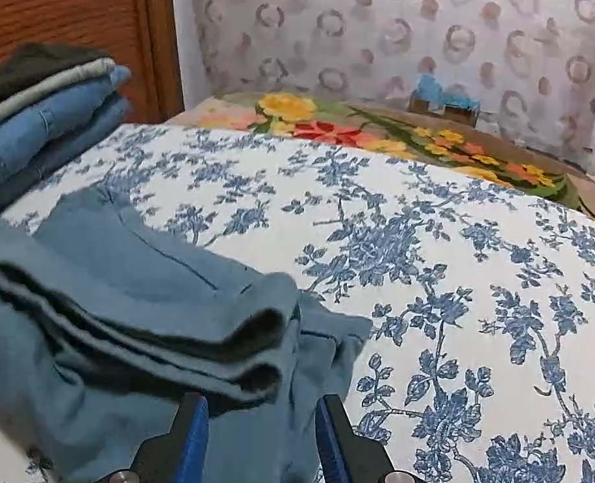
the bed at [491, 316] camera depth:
0.232 m.
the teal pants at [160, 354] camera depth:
0.153 m.
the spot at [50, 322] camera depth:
0.157 m.
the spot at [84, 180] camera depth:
0.384 m.
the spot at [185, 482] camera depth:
0.074 m.
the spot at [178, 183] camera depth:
0.357 m.
